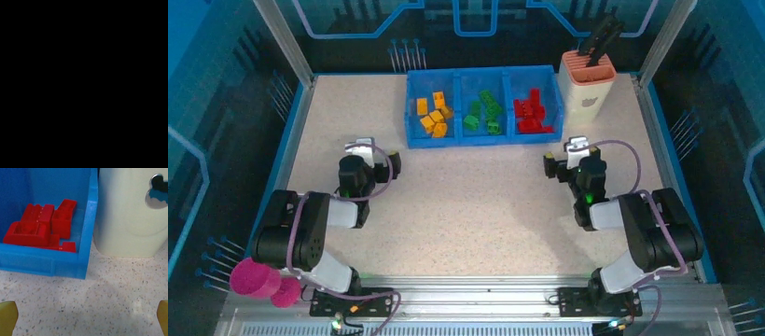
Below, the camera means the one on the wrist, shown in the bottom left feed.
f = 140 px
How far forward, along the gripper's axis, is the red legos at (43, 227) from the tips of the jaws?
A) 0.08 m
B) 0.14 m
B
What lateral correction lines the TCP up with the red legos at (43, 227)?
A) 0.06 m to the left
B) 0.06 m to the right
A
